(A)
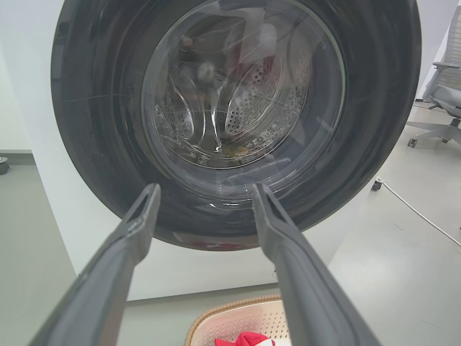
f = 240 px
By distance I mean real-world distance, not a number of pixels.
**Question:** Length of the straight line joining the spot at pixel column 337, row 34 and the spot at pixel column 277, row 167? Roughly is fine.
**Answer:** It comes to 0.22 m.

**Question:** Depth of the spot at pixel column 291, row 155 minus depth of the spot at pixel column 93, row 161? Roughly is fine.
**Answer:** Around 0.12 m deeper.

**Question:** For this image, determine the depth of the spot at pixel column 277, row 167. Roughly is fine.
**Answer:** That's 0.44 m.

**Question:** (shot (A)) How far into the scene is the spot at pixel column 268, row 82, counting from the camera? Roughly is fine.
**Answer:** Estimated at 0.39 m.

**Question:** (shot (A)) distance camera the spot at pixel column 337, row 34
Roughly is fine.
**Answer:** The spot at pixel column 337, row 34 sits about 0.33 m away.

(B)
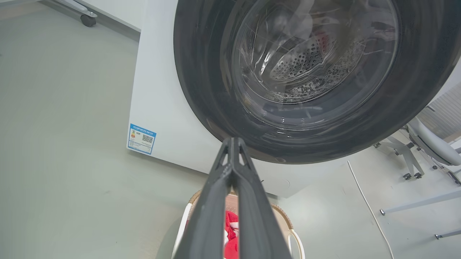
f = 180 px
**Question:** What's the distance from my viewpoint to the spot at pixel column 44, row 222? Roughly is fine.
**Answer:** 0.33 m or so.

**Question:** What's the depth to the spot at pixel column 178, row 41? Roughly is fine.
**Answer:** Its depth is about 0.31 m.

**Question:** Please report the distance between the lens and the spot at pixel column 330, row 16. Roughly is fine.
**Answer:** About 0.31 m from the camera.

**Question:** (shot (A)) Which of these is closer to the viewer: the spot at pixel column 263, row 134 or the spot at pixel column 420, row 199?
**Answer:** That's the spot at pixel column 263, row 134.

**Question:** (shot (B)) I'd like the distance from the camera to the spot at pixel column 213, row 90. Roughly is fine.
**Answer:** Close to 0.38 m.

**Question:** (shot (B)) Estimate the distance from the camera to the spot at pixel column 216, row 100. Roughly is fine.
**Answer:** Approximately 0.39 m.

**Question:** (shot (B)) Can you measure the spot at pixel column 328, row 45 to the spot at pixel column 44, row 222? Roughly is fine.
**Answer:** Around 0.68 m, point to point.

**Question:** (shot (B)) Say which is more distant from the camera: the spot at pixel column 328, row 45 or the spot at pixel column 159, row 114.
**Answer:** The spot at pixel column 159, row 114 is the more distant one.

